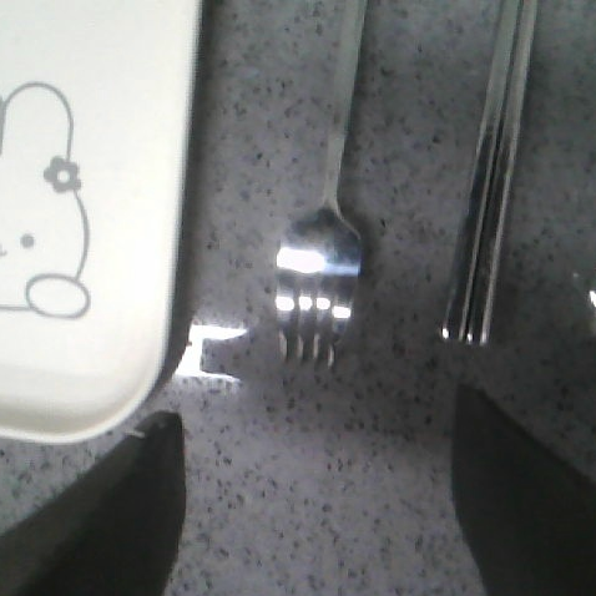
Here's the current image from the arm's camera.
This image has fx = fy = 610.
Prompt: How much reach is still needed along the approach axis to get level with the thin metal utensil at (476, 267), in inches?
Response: 3.3in

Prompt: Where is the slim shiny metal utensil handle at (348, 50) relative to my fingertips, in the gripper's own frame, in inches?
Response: right 0.3in / up 2.8in / forward 4.2in

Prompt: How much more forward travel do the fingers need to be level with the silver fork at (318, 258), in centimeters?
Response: 8.5cm

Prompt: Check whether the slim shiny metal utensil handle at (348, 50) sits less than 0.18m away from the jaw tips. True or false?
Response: true

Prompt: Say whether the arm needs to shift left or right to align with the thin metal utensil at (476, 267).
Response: right

